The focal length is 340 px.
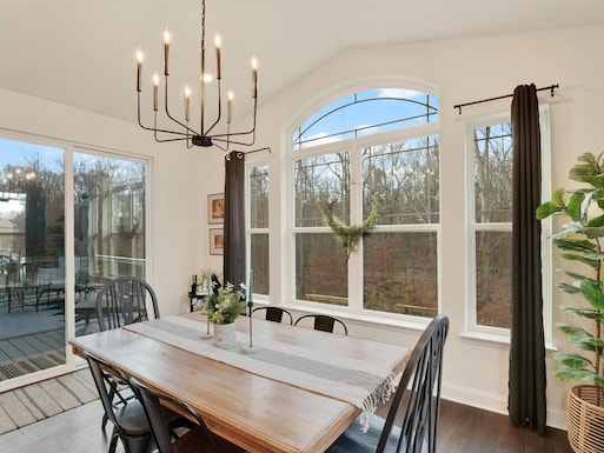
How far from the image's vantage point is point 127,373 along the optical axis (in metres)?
1.69

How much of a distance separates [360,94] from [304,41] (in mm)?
741

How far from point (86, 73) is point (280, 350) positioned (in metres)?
3.00

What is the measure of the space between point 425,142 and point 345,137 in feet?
2.74

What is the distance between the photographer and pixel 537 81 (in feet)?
8.04

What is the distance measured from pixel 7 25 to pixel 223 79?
1.63m

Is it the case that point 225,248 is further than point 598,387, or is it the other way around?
point 225,248

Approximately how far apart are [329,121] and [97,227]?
2768 millimetres

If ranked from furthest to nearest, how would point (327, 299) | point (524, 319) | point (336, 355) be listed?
point (327, 299) → point (524, 319) → point (336, 355)

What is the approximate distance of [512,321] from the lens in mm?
2364

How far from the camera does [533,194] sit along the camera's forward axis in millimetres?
2304

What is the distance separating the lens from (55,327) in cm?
341

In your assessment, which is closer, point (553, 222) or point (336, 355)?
point (336, 355)

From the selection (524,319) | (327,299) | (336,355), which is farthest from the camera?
(327,299)

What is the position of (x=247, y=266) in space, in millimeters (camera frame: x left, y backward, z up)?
(672, -4247, -504)

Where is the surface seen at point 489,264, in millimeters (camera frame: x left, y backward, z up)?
(-1535, -2730, -311)

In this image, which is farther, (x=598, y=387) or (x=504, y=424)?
(x=504, y=424)

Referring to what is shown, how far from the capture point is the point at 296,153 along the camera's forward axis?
12.7 ft

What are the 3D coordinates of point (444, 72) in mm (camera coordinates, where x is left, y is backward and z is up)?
(-1195, -2842, 1288)

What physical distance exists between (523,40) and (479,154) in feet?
2.79

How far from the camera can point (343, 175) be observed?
3.55 meters

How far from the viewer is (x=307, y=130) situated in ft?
12.6

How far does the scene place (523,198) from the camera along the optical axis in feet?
7.70
